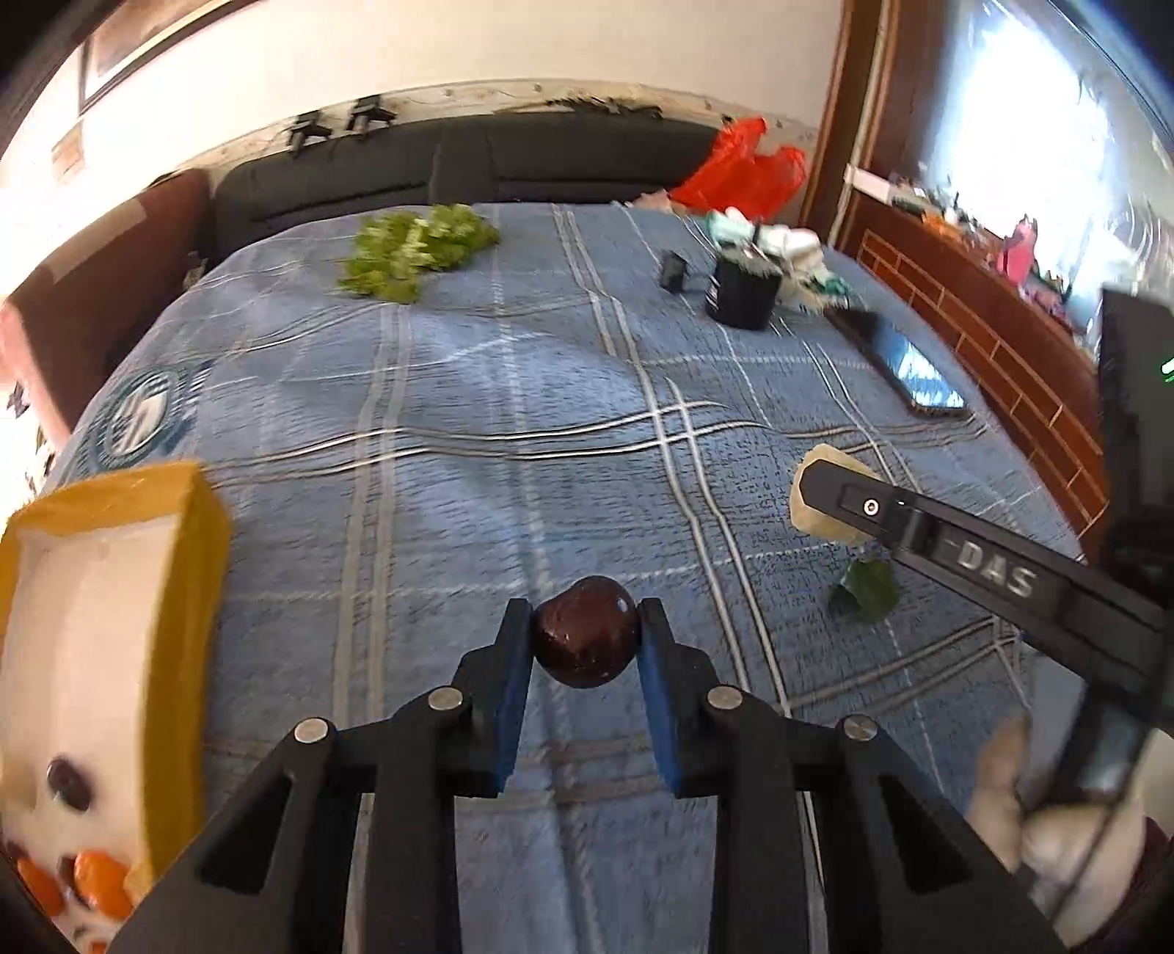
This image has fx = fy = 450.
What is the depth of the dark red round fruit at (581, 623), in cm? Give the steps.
Physical size: about 2.5 cm
Opposite edges: (561, 592), (615, 677)
Apparent size = sqrt((615 - 561)^2 + (677 - 592)^2) = 101 px
Depth = focal length * physical size / apparent size = 450 * 2.5 / 101 = 11.1 cm
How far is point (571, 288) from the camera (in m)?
0.336
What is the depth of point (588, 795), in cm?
12.6
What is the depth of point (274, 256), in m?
0.374
